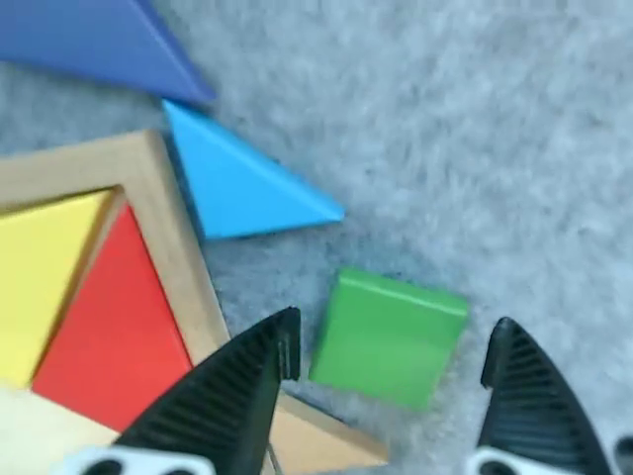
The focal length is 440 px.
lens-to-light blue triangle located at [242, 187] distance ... 103 mm
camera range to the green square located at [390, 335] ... 115 mm
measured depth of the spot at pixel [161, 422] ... 81 mm
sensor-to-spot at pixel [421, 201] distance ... 113 mm
